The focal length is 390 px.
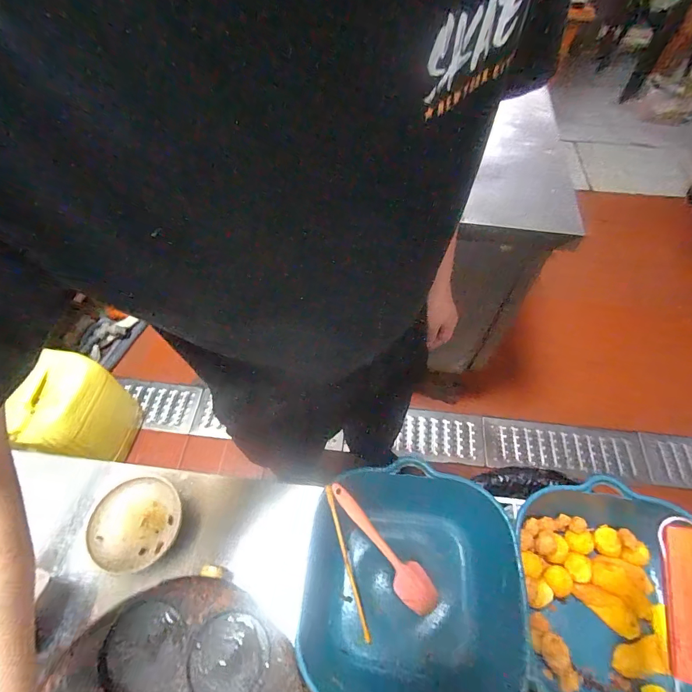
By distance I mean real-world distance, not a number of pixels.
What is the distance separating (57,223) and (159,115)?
0.379 ft

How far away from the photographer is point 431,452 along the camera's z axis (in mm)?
1471

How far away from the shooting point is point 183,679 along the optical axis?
0.425 m

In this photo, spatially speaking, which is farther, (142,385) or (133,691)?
(142,385)

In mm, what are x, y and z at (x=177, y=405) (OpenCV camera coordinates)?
(-667, 234, 1555)

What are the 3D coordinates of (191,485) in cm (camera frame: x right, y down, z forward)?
(-24.4, 22.1, 62.0)

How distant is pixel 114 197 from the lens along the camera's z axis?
1.018 ft

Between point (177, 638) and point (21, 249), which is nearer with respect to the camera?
point (21, 249)

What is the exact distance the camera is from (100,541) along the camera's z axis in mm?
531

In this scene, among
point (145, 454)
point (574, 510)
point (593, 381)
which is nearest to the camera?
point (574, 510)

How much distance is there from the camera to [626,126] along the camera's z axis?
0.750 meters

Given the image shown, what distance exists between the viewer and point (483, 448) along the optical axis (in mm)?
1470

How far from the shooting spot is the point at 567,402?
118.6 cm

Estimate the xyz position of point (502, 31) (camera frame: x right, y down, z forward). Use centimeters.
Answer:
(10.5, -21.1, 26.3)

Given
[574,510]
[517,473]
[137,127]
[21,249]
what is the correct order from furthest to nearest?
[517,473] → [574,510] → [137,127] → [21,249]

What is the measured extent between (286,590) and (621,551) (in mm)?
607

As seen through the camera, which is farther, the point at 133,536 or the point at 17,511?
the point at 133,536

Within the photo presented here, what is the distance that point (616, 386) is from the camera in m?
1.107

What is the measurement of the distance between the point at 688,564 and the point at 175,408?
1547 mm

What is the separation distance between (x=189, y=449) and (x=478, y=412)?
3.528 feet

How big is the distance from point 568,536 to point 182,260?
608mm

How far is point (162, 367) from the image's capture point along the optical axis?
1627 millimetres

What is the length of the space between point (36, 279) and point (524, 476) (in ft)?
3.103
